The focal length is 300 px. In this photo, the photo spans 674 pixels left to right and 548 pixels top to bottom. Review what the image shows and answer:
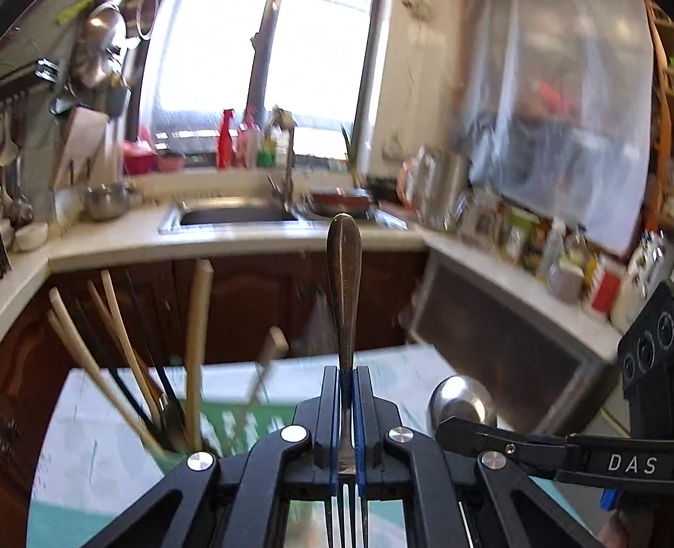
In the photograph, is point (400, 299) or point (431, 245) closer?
point (431, 245)

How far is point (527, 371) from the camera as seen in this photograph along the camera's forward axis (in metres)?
0.56

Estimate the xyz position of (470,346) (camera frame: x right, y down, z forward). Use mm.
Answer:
(361, 191, 735)

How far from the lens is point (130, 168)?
3.031ft

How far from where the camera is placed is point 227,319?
73.0 cm

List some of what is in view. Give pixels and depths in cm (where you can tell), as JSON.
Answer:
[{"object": "bright window", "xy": [263, 68]}, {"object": "pale counter", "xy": [225, 244], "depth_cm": 65.5}, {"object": "steel sink", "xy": [240, 216], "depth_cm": 91.5}]

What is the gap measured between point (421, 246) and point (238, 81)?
3.511 feet

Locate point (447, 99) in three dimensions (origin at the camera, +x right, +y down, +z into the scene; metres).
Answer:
(0.500, -0.816, 1.146)

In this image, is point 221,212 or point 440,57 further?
point 440,57

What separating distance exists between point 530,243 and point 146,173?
4.482ft

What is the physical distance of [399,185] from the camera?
43.90 inches

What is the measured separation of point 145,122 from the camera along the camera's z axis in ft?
3.30

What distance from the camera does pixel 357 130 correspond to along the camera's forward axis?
4.343 feet

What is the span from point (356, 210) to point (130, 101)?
110.0 centimetres

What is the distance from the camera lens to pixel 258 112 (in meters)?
1.17

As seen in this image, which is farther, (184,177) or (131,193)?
(184,177)

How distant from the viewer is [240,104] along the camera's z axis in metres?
1.13

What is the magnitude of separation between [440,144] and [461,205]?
0.51m
